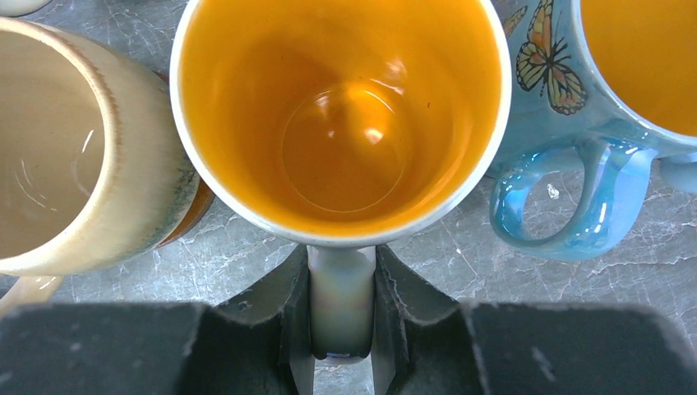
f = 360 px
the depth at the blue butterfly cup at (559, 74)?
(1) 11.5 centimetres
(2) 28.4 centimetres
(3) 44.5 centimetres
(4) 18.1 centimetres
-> (1) 11.5 centimetres
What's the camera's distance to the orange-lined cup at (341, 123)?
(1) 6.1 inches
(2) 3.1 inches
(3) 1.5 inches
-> (1) 6.1 inches
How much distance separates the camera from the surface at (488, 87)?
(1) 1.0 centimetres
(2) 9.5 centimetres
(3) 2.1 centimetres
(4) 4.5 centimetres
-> (2) 9.5 centimetres
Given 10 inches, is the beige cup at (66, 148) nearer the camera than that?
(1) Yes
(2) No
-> (1) Yes
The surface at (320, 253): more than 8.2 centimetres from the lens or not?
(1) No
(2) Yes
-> (2) Yes
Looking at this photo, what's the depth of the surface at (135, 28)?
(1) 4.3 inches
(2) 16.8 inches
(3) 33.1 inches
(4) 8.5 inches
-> (4) 8.5 inches
